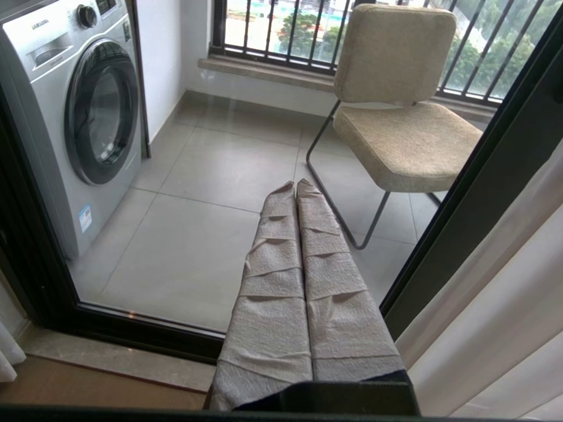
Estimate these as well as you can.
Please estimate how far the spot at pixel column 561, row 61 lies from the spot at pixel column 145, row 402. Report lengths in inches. 48.3 in.
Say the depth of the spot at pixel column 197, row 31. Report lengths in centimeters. 177.4 cm.
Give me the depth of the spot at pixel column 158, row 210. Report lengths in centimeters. 155.1 cm.
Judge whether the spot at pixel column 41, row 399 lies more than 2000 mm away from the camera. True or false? False.
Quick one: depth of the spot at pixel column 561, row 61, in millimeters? 548 mm.
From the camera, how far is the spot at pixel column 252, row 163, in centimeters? 179.3 cm.
